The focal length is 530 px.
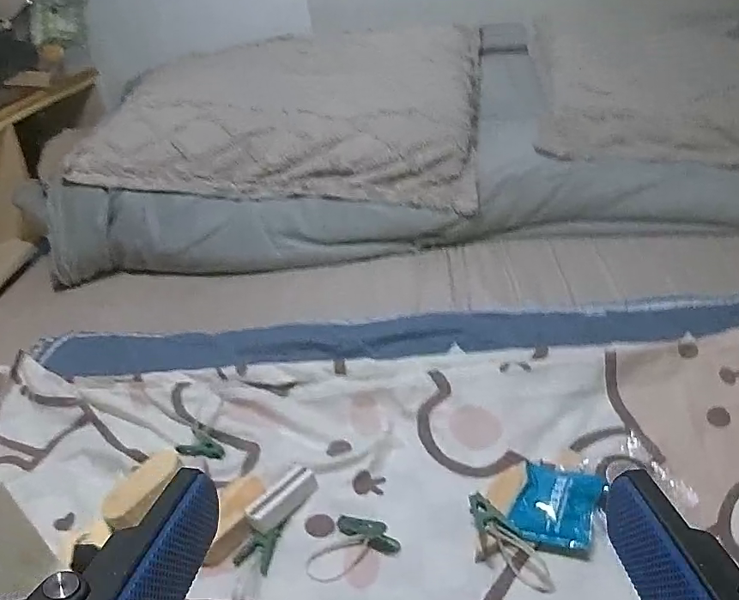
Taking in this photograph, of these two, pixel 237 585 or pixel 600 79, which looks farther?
pixel 600 79

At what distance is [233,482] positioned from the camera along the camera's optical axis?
16.81 inches

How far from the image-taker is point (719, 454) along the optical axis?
0.376m

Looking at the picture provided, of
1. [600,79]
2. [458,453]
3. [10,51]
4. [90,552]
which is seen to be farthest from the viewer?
[10,51]

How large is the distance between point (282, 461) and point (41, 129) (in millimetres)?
1128

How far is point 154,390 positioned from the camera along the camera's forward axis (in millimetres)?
539

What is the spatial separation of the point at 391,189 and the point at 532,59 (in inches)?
16.98

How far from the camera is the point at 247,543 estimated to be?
39.2cm

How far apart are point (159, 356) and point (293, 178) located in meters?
0.348

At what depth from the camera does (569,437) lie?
0.432 metres

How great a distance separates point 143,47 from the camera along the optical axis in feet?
3.597

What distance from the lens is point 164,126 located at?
2.685 feet

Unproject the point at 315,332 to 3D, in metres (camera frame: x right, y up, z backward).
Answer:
(-0.061, -0.037, -0.596)

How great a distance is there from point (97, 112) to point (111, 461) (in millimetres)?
1052

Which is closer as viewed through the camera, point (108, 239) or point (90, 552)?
point (90, 552)

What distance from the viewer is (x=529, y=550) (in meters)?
0.329

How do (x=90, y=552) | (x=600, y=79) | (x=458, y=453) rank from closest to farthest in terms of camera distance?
1. (x=90, y=552)
2. (x=458, y=453)
3. (x=600, y=79)

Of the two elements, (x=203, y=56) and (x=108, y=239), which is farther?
(x=203, y=56)

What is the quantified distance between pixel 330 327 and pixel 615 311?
33.4 cm

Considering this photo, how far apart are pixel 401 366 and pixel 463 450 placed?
10.9 centimetres

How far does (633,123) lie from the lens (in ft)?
2.375

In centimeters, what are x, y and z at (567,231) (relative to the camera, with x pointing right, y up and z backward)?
(30.0, 10.7, -76.4)

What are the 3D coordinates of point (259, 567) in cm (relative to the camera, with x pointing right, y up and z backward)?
(-9.1, -20.9, -37.4)
